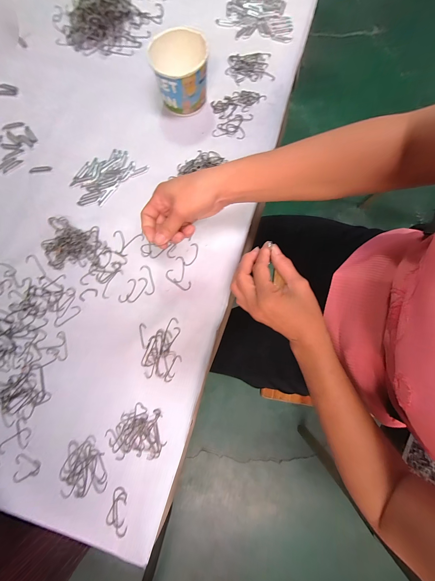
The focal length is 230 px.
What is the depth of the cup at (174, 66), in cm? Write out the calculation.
Edges: (178, 27), (178, 115)
Actual size ≈ 14.8 cm
Size in the image = 115 − 27 = 88 px
Distance = focal length × actual size / size in the image = 230 × 14.8 / 88 = 38.7 cm
